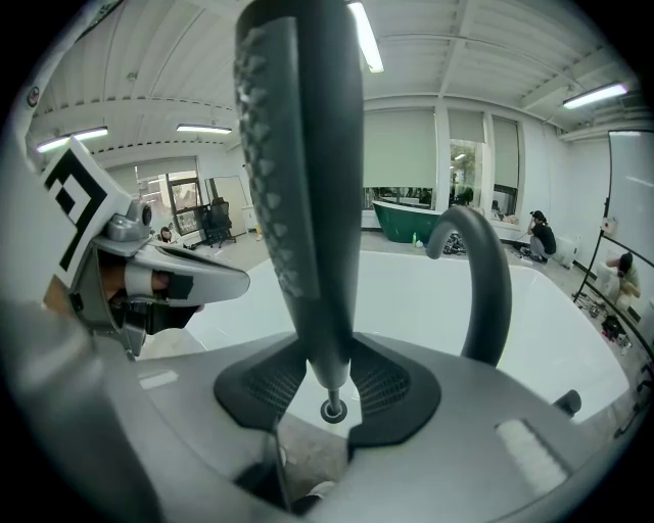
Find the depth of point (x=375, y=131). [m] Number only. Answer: 2.416
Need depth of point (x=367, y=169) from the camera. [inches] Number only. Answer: 110.7
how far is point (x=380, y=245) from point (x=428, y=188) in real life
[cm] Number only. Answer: 158.8
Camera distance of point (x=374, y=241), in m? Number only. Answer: 2.572
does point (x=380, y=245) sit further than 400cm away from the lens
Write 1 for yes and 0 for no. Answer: 0
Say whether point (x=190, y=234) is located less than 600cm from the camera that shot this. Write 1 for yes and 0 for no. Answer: 1
